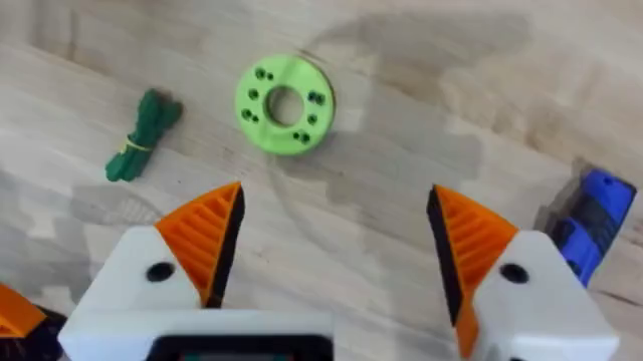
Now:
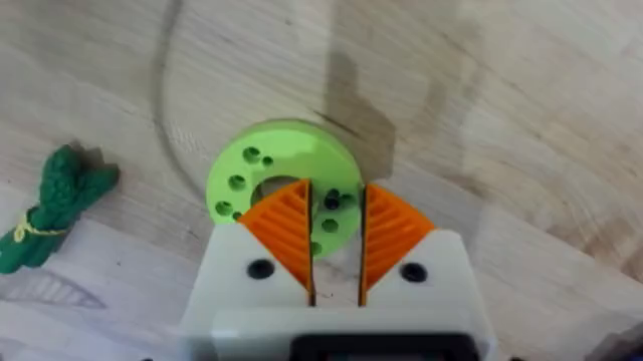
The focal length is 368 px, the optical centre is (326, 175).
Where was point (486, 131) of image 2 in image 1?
[402, 50]
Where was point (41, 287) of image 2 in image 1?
[127, 209]
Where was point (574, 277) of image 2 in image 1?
[494, 154]
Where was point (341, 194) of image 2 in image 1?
[317, 93]
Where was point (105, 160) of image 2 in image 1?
[174, 98]
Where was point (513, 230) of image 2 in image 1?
[439, 119]
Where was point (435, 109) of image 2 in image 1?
[367, 40]
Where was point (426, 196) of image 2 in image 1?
[375, 100]
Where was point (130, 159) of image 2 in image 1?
[189, 98]
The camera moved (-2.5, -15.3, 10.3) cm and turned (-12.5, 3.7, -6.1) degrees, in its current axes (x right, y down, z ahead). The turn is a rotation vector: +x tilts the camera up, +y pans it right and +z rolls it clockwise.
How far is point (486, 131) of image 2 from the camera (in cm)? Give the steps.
In image 1: (402, 50)
Lens distortion: small
With the camera's turn undone = (402, 50) rotated by (12.5, -3.7, 6.1) degrees = (402, -37)
Shift in y = -37 - 131 = -168 px
Pixels from centre = -37 - 175 = -212 px
Depth = (focal length · move down - pixels from centre · move ahead) / shift = (368 · (-15.3) - (-212) · 10.3) / (-168) = (-5630.4 - (-2183.6)) / (-168) = -3446.8 / (-168) = 20.5 cm
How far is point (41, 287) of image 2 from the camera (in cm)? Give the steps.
In image 1: (127, 209)
Lens distortion: small
With the camera's turn undone = (127, 209) rotated by (12.5, -3.7, 6.1) degrees = (95, 104)
Shift in y = 104 - 287 = -183 px
Pixels from centre = 104 - 175 = -71 px
Depth = (focal length · move down - pixels from centre · move ahead) / shift = (368 · (-15.3) - (-71) · 10.3) / (-183) = (-5630.4 - (-731.3)) / (-183) = -4899.1 / (-183) = 26.8 cm
